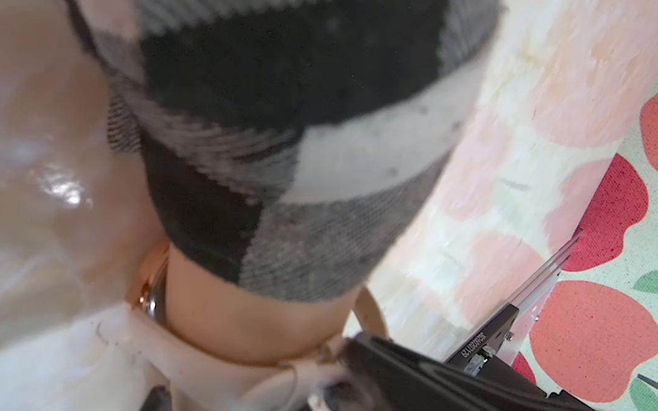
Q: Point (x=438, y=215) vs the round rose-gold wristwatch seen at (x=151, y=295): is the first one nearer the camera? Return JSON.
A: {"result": false}
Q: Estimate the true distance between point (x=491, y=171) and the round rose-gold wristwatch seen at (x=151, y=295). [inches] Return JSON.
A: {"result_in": 9.0}
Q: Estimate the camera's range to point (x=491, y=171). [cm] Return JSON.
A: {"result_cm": 27.5}
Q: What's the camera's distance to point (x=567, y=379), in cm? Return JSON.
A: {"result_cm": 75.4}
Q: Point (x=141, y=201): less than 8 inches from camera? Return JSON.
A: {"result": true}
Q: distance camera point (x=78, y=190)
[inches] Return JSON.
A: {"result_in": 3.0}
